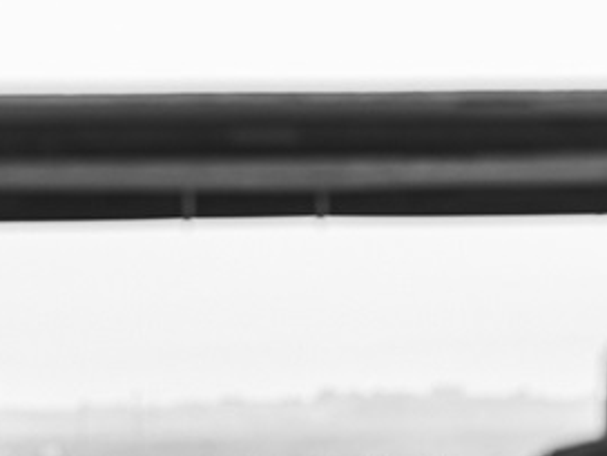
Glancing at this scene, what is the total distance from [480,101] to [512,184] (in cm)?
58

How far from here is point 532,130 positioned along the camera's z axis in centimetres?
347

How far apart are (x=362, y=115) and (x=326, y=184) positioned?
0.55 meters

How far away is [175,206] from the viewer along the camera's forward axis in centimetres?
406

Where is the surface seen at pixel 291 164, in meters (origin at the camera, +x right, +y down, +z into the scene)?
(-0.02, -0.09, 3.52)

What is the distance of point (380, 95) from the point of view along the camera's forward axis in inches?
133

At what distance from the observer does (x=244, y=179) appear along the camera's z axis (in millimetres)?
3736

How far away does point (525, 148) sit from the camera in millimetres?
3488

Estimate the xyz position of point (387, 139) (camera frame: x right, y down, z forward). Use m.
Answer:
(0.12, -0.12, 3.46)

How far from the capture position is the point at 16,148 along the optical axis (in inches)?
135

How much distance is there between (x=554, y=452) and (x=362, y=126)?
53 centimetres

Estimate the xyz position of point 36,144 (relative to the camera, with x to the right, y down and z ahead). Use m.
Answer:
(-0.38, -0.12, 3.43)

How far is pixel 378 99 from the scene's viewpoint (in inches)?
133

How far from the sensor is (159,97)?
3378 mm

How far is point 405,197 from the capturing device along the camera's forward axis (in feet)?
13.2
